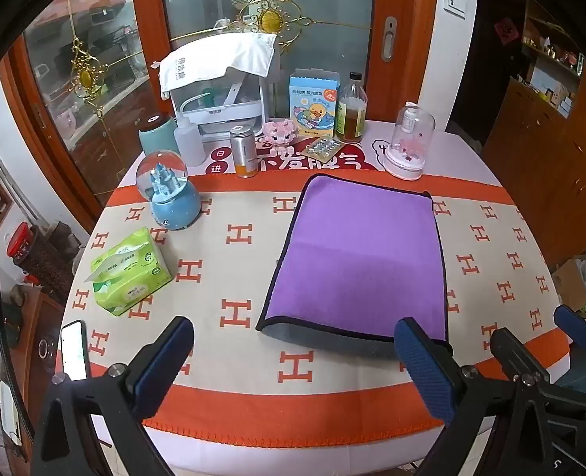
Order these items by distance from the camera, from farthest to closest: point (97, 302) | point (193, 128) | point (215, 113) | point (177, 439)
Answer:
point (215, 113) → point (193, 128) → point (97, 302) → point (177, 439)

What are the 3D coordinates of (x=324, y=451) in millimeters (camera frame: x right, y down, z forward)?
(42, 272, 218)

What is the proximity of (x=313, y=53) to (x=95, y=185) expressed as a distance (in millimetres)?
1149

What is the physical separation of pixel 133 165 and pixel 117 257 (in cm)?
44.2

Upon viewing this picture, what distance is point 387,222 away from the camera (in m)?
0.438

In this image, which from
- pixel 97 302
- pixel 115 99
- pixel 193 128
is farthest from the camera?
pixel 115 99

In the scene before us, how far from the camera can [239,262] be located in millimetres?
393

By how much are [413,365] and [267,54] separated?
0.613m

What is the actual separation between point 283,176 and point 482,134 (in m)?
2.907

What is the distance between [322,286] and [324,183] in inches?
9.05

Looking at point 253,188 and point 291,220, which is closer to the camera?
point 291,220

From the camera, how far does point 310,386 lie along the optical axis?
0.276 meters

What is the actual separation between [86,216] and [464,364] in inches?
64.79

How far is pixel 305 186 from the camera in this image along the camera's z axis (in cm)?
47.7

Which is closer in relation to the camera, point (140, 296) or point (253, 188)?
point (140, 296)

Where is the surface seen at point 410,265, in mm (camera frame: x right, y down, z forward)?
(202, 45, 382)

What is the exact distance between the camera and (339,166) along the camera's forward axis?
553mm

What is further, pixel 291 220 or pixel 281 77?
pixel 281 77

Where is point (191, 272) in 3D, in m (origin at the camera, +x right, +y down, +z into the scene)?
(-0.172, 0.056, 0.382)

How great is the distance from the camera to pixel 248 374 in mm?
286

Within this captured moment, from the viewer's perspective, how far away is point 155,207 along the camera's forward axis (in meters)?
0.391

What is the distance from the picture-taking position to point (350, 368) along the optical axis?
0.949ft

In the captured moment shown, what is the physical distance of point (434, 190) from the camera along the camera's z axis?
507 mm
